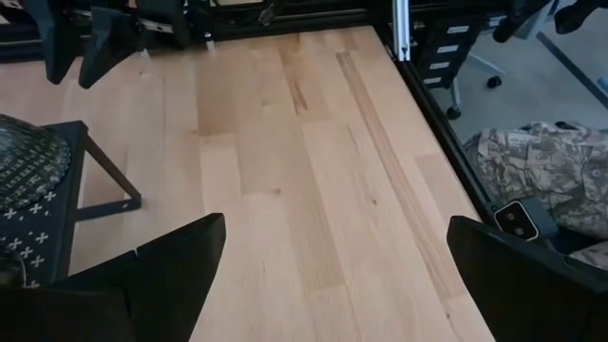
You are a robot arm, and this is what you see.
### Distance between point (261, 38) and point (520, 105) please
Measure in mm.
1509 millimeters

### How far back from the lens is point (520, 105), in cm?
151.9 centimeters

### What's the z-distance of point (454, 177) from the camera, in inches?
16.2 inches

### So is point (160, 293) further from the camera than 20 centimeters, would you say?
No

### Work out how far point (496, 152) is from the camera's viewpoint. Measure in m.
0.620 meters

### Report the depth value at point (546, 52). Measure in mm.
1754 millimeters

